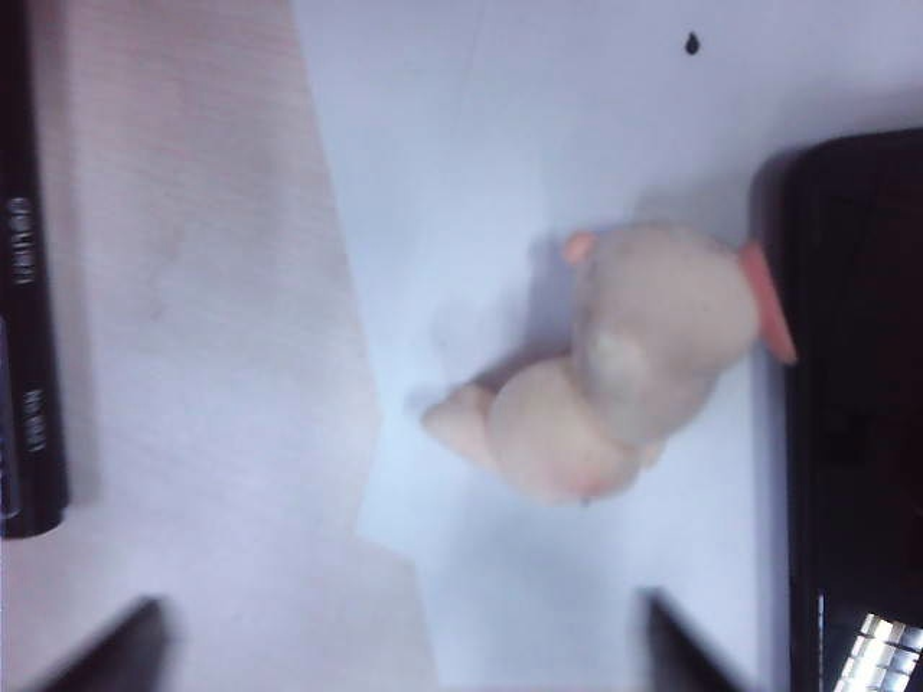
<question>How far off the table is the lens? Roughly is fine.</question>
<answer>about 14 cm</answer>
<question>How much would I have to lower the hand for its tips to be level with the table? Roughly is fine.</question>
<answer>about 6 cm</answer>
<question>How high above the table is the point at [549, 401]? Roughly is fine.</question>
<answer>about 2 cm</answer>
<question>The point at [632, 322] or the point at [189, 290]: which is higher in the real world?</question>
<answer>the point at [632, 322]</answer>
